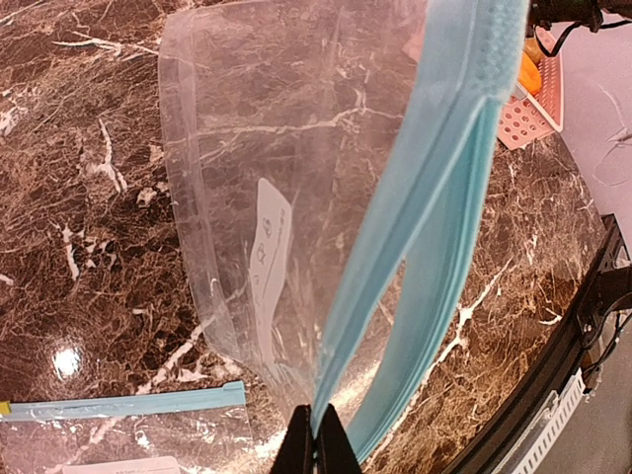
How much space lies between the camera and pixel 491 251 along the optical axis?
0.32 m

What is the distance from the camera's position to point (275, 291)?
0.24m

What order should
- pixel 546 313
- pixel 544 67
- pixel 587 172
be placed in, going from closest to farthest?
pixel 546 313 → pixel 544 67 → pixel 587 172

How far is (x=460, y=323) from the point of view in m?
0.28

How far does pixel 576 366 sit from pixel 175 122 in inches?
21.36

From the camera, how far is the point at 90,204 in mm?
211

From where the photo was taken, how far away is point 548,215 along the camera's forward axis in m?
0.38

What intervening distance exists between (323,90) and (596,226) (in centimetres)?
50.9

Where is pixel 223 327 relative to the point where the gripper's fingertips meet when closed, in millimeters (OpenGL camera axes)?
(-59, -6, -127)

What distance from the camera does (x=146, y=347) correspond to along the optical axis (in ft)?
0.66

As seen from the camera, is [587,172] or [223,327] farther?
[587,172]

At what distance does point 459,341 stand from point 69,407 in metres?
0.32

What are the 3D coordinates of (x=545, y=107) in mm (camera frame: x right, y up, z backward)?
(317, 174, -350)

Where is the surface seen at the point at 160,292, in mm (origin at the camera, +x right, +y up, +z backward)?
(-100, -37, -214)

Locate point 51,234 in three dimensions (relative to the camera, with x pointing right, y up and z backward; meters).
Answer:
(-0.184, 0.003, -0.196)

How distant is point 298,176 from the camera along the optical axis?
0.27 meters

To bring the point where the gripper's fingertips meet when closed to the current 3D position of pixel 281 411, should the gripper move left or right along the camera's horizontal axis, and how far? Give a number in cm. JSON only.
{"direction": "left", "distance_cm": 2.0}

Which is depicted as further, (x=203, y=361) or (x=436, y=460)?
(x=436, y=460)

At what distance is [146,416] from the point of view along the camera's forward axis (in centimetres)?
18.9

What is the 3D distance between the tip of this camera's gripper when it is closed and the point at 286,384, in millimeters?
140

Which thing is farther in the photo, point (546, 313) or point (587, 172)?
point (587, 172)

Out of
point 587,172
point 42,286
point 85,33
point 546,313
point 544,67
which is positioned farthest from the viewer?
point 587,172

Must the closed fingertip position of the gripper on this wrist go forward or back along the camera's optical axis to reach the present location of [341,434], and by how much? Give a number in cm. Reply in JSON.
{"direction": "back", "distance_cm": 2.0}

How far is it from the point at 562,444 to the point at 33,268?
1.938 ft

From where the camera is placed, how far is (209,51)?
272mm

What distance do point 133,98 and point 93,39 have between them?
0.309ft

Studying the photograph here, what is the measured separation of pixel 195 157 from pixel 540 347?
1.337 feet
